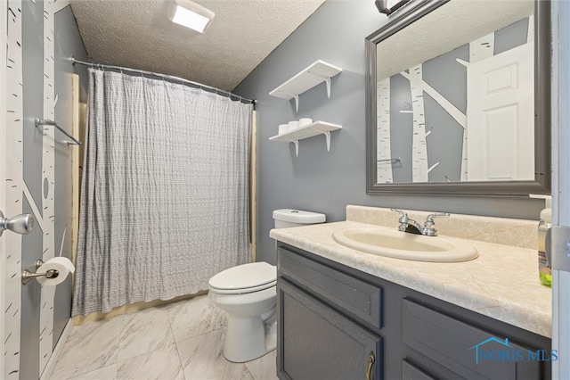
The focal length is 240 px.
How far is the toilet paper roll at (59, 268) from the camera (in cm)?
106.5
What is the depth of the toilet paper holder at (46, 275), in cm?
101.6
